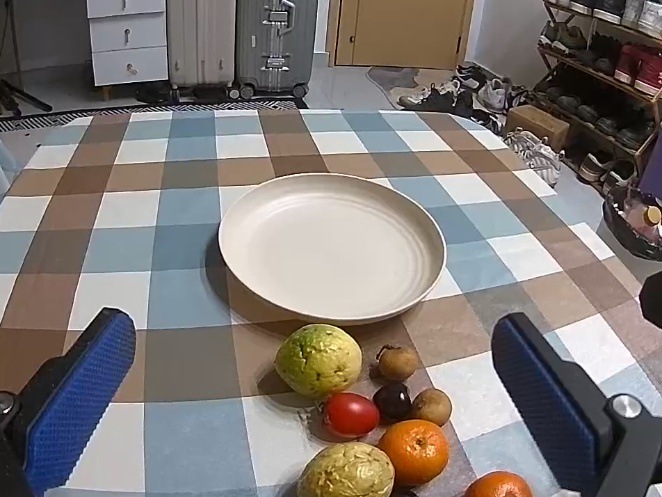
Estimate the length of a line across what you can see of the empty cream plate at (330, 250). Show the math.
Physical span ≈ 19.6 cm
Edges: (218, 242), (446, 256)
Apparent span = √((446 - 218)² + (256 - 242)²) = 228 px
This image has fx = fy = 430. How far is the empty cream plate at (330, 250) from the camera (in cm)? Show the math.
Depth = focal length × physical span / apparent span = 430 × 19.6 / 228 = 37.0 cm
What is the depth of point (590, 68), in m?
1.400
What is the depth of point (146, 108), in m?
1.739
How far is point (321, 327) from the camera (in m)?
0.259
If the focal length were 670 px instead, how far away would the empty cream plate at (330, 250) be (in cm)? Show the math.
Depth = focal length × physical span / apparent span = 670 × 19.6 / 228 = 57.6 cm
